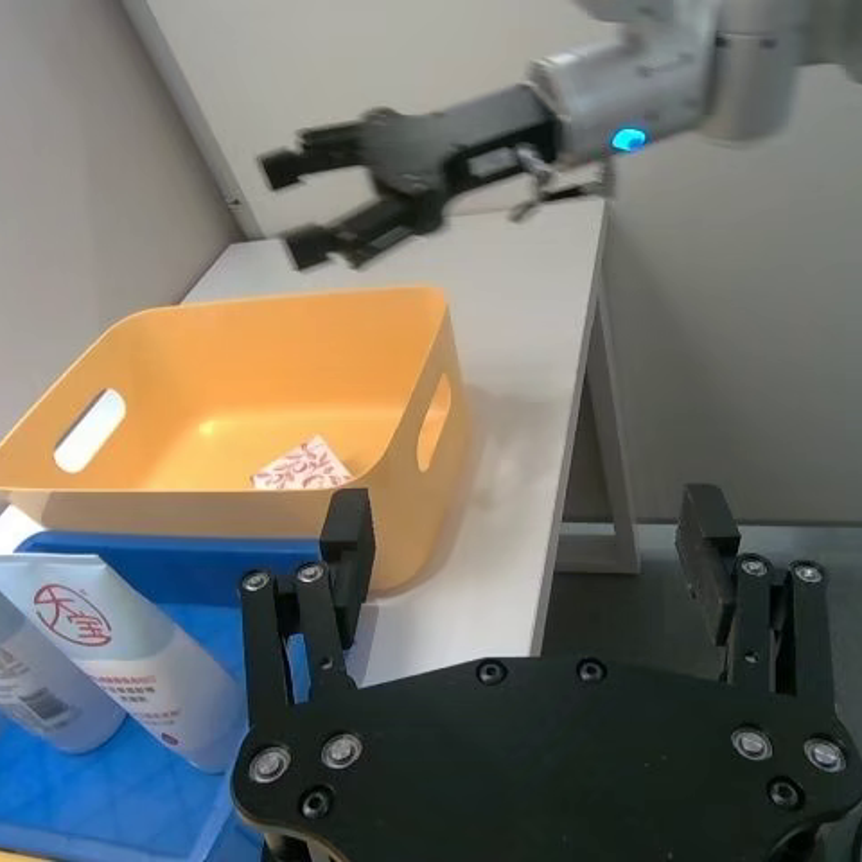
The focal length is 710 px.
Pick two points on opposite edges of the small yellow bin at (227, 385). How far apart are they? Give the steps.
Actual size: about 30.5 cm
Edge pixels: (63, 373), (465, 450)
Apparent size = sqrt((465 - 63)^2 + (450 - 373)^2) = 409 px
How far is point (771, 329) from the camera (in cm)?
87.4
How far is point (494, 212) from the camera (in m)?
0.840
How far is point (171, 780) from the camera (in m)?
0.407
